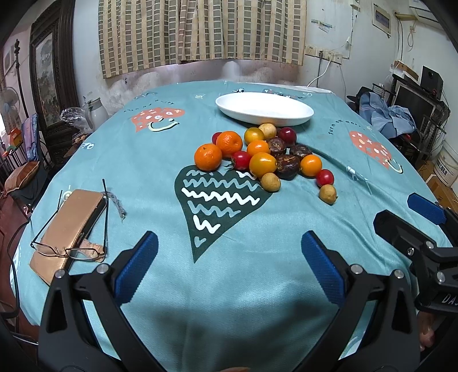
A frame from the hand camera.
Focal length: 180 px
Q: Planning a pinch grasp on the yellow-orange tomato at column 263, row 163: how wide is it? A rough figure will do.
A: 4cm.
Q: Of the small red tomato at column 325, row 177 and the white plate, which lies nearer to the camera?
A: The small red tomato.
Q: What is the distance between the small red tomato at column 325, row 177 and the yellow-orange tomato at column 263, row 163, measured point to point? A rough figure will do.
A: 10cm.
